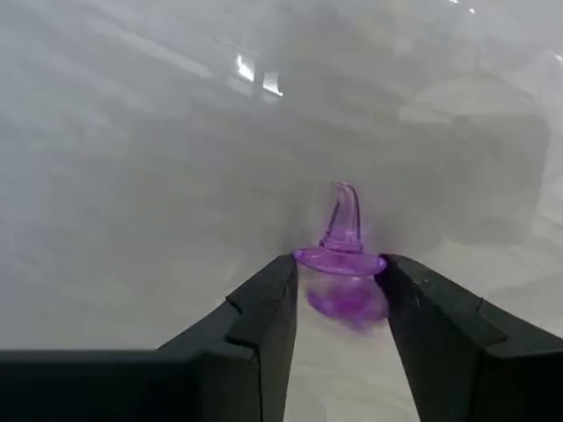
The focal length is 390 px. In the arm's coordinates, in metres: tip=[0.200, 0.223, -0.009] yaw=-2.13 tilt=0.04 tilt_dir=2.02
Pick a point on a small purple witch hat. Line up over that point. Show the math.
Small purple witch hat: at (341, 237)
Going straight down, the gripper lands at: (349, 273)
Gap right in the image ≈ -0.003 m
Gap up in the image ≈ 0.015 m
Image right, in the arm's axes = (cos(yaw), sin(yaw)) = (cos(-2.13), sin(-2.13)) = (-0.531, -0.848)
Image up, in the arm's axes = (-sin(yaw), cos(yaw)) = (0.848, -0.531)
Move = gap right × image right + gap up × image up = -0.003 × (-0.531, -0.848) + 0.015 × (0.848, -0.531) = (0.014, -0.005) m
Goal = tip + move = (0.200, 0.223) + (0.014, -0.005) = (0.214, 0.218) m
Length of the move = √(0.014² + (-0.005)²) = 0.015 m
Lined up to begin with (within 0.02 m)? 0.015 < 0.02, so yes
